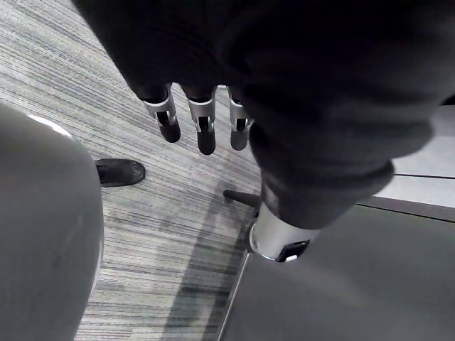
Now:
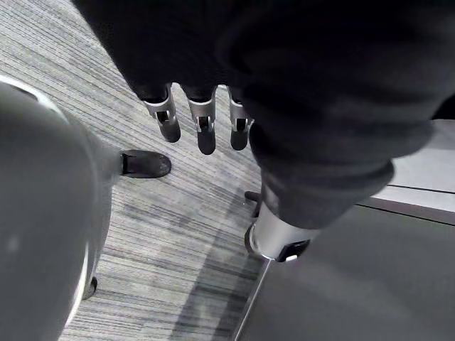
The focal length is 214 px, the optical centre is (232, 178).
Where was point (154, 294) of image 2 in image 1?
[140, 300]
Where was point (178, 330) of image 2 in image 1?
[167, 332]
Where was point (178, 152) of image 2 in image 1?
[151, 157]
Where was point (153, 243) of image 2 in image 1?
[135, 250]
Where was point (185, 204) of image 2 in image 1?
[164, 209]
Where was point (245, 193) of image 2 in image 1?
[224, 192]
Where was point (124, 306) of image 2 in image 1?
[110, 315]
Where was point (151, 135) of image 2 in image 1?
[122, 142]
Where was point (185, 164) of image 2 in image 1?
[159, 169]
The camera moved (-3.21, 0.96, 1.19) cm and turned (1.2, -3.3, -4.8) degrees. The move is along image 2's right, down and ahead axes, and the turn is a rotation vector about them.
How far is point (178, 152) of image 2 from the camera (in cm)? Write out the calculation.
Same point in image 1: (151, 157)
Lens distortion: small
Without the rotation = (151, 157) rotated by (-1.2, 3.3, 4.8) degrees = (167, 156)
Shift in x = 167 - 178 = -11 px
Pixels from centre = 167 - 232 = -65 px
Depth = (focal length * move right - pixels from centre * move ahead) / shift = (214 * (-3.21) - (-65) * 1.19) / (-11) = (-686.94 - (-77.35)) / (-11) = -609.59 / (-11) = 55.4 cm
